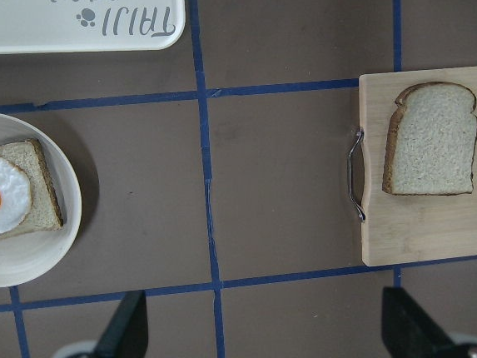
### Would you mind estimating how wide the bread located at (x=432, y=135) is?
10.6 centimetres

